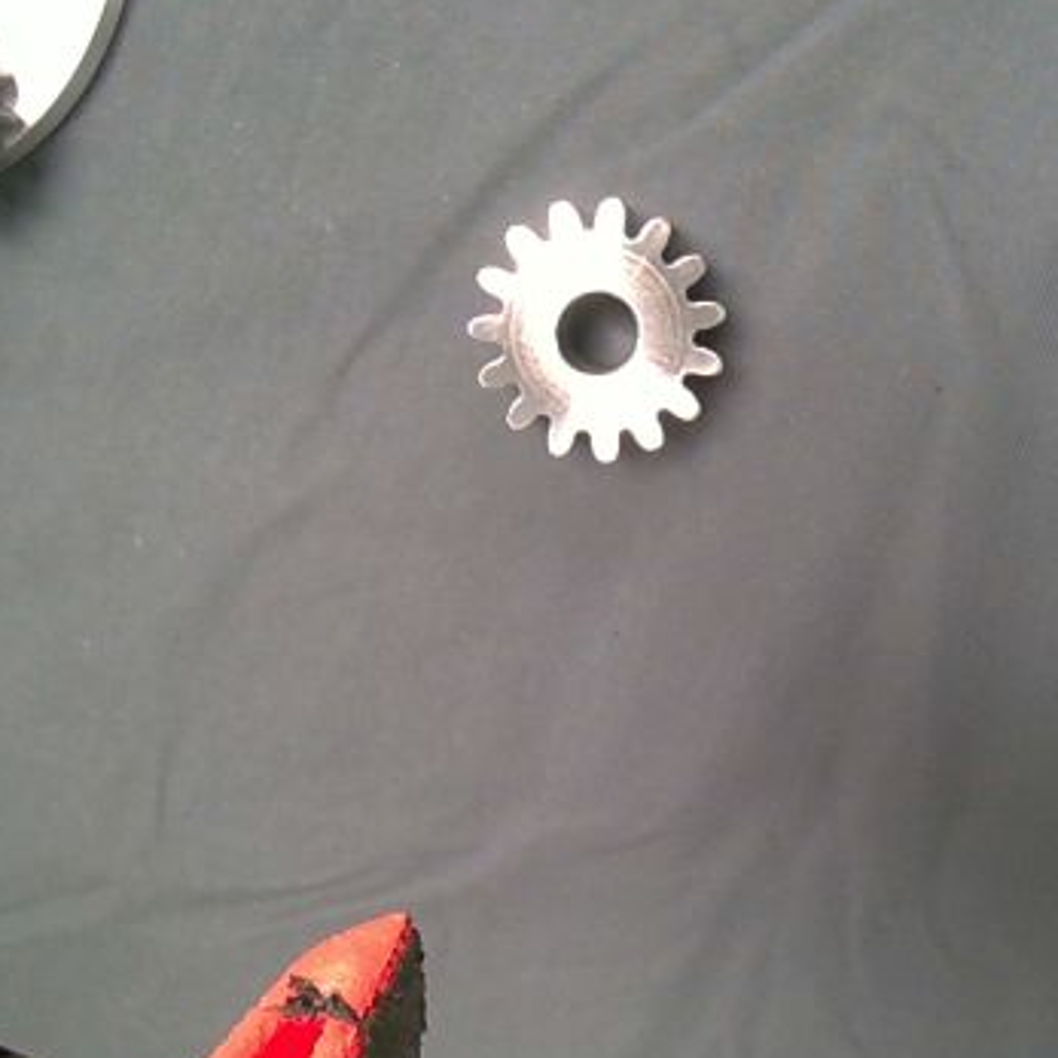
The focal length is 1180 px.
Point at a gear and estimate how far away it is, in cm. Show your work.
Position in the image: (568, 266)
Opposite edges: (590, 439), (604, 199)
Size in the image = √((604 - 590)² + (439 - 199)²) = 240 px
True size ≈ 4.9 cm
Depth = focal length · true size / size in the image = 1180 · 4.9 / 240 = 24.1 cm
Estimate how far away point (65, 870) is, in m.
0.298
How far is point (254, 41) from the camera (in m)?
0.236
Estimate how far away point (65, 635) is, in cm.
27.9
